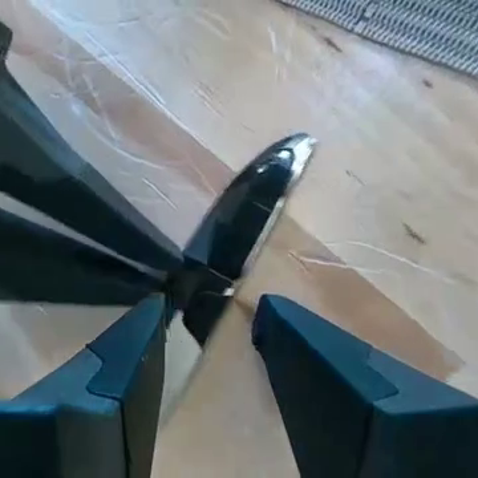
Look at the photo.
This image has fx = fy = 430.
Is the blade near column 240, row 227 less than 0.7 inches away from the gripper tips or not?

no

